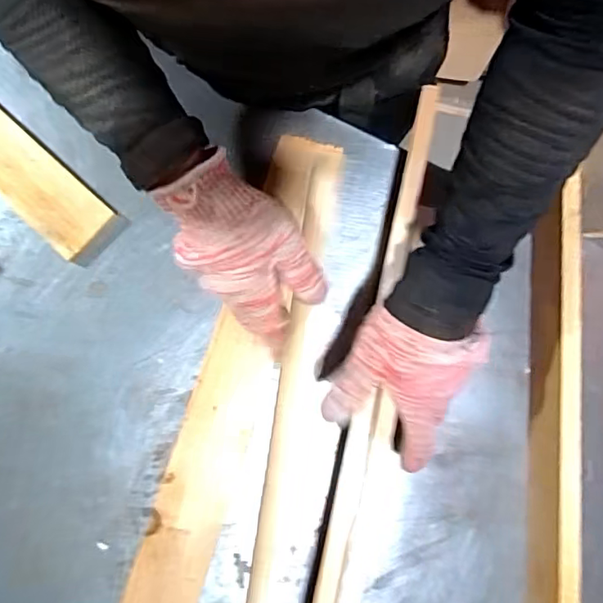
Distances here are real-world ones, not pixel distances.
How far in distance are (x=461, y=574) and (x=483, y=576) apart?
1.7 centimetres

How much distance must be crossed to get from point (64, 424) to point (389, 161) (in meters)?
0.377

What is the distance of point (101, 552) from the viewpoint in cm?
46.7

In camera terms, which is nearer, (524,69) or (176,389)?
(524,69)

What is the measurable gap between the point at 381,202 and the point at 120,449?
1.046 feet

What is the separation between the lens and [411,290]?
37.2 cm

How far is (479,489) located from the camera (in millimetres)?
477

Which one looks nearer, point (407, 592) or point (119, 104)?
point (119, 104)

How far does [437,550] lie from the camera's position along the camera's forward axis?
0.472 meters

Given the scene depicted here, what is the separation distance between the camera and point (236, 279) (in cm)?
37.6

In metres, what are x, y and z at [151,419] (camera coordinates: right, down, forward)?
(-0.130, 0.098, 0.477)

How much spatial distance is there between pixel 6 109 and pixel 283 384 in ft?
1.188

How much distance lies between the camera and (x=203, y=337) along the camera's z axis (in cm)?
48.2

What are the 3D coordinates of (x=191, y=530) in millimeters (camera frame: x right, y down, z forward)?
(-90, 182, 457)

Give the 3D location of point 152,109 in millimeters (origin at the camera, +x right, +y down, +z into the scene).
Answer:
(-97, -127, 337)

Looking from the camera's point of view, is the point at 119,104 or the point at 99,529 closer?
the point at 119,104

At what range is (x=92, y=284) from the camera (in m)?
0.485

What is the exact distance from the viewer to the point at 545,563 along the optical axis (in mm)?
428

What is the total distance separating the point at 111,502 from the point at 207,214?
0.272m

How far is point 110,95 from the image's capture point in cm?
32.2

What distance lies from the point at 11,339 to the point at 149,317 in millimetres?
124
